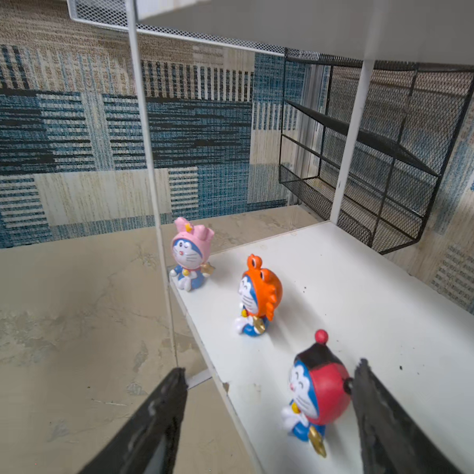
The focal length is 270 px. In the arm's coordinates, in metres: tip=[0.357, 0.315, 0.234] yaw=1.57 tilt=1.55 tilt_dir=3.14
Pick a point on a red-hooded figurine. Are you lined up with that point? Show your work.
Red-hooded figurine: pixel (320, 394)
Spot straight below the gripper: (253, 470)
Gap right in the image ~ 0.024 m
Gap up in the image ~ 0.009 m
Image right, in the arm's axes = (cos(yaw), sin(yaw)) = (cos(1.57), sin(1.57)) = (0.001, 1.000)
Image up, in the arm's axes = (-sin(yaw), cos(yaw)) = (-1.000, 0.001)
Move = gap right * image right + gap up * image up = 0.024 * (0.001, 1.000) + 0.009 * (-1.000, 0.001) = (-0.009, 0.024) m
Target = tip + move = (0.357, 0.315) + (-0.009, 0.024) = (0.348, 0.339) m
Distance to move = sqrt((-0.009)**2 + 0.024**2) = 0.026 m
Lined up (within 0.02 m)? 0.026 >= 0.02, so no
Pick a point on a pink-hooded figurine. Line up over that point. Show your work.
Pink-hooded figurine: pixel (189, 250)
Spot straight below the gripper: (253, 470)
Gap right in the image ~ -0.055 m
Gap up in the image ~ 0.107 m
Image right, in the arm's axes = (cos(yaw), sin(yaw)) = (cos(1.57), sin(1.57)) = (0.001, 1.000)
Image up, in the arm's axes = (-sin(yaw), cos(yaw)) = (-1.000, 0.001)
Move = gap right * image right + gap up * image up = -0.055 * (0.001, 1.000) + 0.107 * (-1.000, 0.001) = (-0.107, -0.055) m
Target = tip + move = (0.357, 0.315) + (-0.107, -0.055) = (0.250, 0.260) m
Distance to move = sqrt((-0.107)**2 + (-0.055)**2) = 0.120 m
Already lined up (within 0.02 m)? 0.120 >= 0.02, so no
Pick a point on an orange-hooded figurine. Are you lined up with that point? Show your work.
Orange-hooded figurine: pixel (261, 291)
Spot straight below the gripper: (253, 470)
Gap right in the image ~ -0.002 m
Gap up in the image ~ 0.066 m
Image right, in the arm's axes = (cos(yaw), sin(yaw)) = (cos(1.57), sin(1.57)) = (0.001, 1.000)
Image up, in the arm's axes = (-sin(yaw), cos(yaw)) = (-1.000, 0.001)
Move = gap right * image right + gap up * image up = -0.002 * (0.001, 1.000) + 0.066 * (-1.000, 0.001) = (-0.066, -0.002) m
Target = tip + move = (0.357, 0.315) + (-0.066, -0.002) = (0.291, 0.313) m
Distance to move = sqrt((-0.066)**2 + (-0.002)**2) = 0.066 m
Lined up (within 0.02 m)? 0.066 >= 0.02, so no
